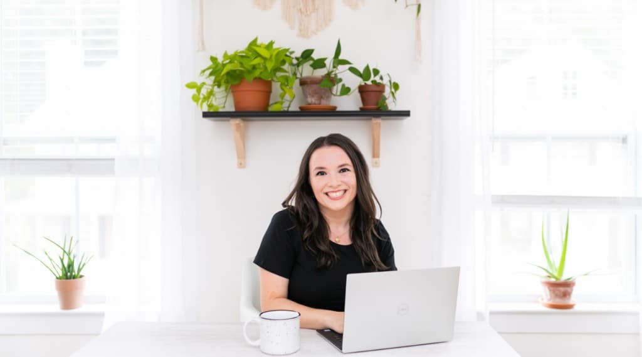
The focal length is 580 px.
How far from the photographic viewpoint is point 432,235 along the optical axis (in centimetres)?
261

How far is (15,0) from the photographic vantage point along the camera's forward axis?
2.71m

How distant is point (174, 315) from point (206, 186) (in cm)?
58

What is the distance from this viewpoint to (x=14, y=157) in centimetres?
270

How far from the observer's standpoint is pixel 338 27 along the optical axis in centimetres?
260

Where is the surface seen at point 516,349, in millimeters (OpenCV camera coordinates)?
(899, 782, 2646)

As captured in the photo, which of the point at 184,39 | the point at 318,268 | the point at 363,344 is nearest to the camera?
the point at 363,344

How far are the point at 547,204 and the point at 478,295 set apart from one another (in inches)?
21.5

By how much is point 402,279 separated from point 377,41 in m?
1.48

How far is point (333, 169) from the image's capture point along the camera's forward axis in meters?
1.89

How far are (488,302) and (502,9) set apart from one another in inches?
52.7

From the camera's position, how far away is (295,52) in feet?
8.52

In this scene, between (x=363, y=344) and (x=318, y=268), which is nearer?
(x=363, y=344)

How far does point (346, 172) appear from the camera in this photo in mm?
1902

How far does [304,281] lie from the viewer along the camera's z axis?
1871 mm

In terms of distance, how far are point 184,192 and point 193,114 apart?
0.35m

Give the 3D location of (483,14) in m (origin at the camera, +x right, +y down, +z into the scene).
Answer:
(0.72, -0.73, 2.56)

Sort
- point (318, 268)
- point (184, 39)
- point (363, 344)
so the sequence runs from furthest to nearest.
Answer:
point (184, 39)
point (318, 268)
point (363, 344)

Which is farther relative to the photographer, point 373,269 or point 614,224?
point 614,224

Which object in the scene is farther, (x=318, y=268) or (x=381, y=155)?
(x=381, y=155)

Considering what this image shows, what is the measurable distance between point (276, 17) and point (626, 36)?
1.60 meters

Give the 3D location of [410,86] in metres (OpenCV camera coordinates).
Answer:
(0.40, -0.41, 2.60)

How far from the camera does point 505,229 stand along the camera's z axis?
2826 mm
